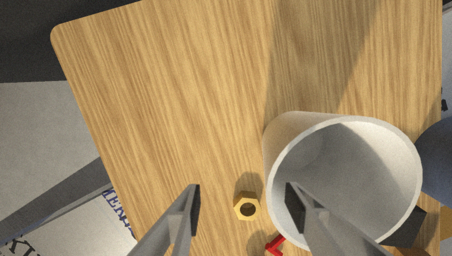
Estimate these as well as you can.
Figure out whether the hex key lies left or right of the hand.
right
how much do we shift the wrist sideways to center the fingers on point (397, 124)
6.3 inches to the right
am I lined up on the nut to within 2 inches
no
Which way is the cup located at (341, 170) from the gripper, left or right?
right
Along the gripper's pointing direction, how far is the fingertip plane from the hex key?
3.5 inches
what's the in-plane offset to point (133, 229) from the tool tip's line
4.3 inches to the left, 4.3 inches down
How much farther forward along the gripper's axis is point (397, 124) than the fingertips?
3.8 inches
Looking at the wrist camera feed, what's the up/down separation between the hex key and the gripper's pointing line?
4.8 inches down
